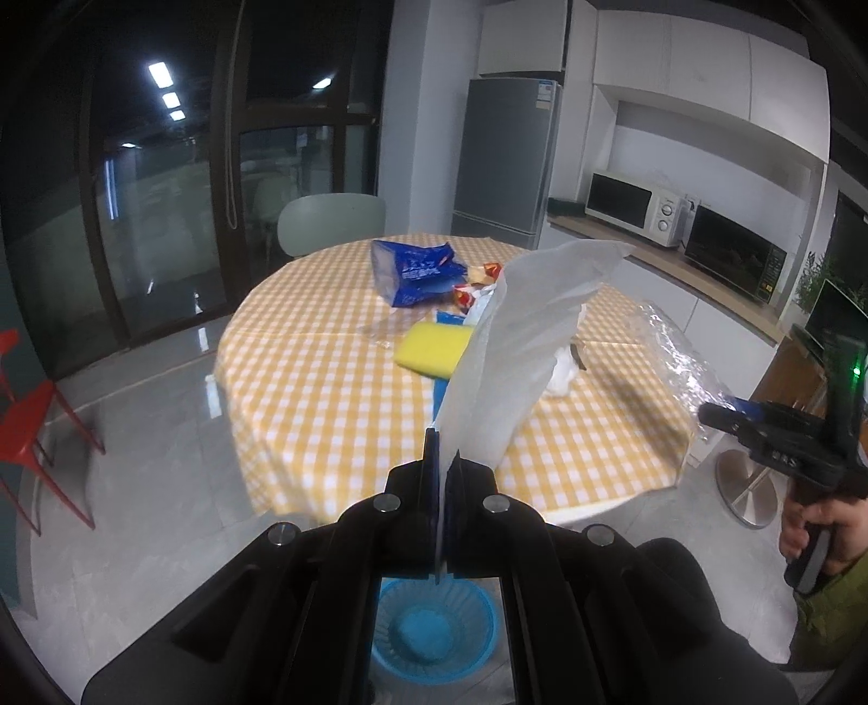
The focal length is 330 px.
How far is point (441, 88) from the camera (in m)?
1.36
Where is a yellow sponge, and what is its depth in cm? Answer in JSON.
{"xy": [431, 350], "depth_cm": 35.2}
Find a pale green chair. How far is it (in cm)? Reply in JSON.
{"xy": [326, 223], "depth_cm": 122.9}
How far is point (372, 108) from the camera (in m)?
1.64
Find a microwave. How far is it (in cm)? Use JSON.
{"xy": [634, 206], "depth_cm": 117.6}
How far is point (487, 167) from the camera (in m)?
1.41
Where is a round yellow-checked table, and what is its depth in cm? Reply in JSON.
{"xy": [326, 390], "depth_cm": 33.7}
